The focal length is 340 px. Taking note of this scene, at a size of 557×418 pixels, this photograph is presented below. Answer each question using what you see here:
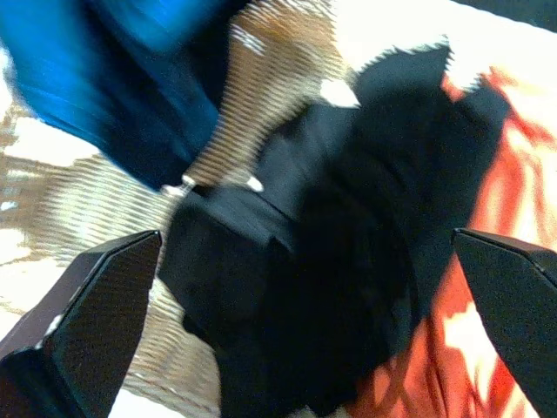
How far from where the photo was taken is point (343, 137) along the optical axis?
260 mm

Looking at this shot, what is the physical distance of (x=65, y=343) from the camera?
0.065 m

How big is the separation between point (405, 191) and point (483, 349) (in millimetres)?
118

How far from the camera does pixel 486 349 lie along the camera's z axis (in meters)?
0.225

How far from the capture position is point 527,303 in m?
0.072

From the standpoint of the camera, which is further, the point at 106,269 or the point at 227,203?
the point at 227,203

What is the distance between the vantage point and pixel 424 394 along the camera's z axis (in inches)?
9.10

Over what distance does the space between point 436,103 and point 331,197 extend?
102 mm

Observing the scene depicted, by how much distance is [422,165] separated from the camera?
0.245 meters

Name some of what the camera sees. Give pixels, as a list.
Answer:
- black garment (330, 260)

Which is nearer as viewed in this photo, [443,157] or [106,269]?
[106,269]

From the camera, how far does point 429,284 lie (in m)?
0.238

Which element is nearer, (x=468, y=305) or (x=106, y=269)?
(x=106, y=269)

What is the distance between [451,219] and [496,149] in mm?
60

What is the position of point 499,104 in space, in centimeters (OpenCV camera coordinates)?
(15.7, -7.2, 23.7)

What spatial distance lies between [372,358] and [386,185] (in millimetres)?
122

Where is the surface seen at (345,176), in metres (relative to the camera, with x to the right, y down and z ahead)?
(0.052, -0.024, 0.255)

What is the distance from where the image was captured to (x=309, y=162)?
0.261 metres
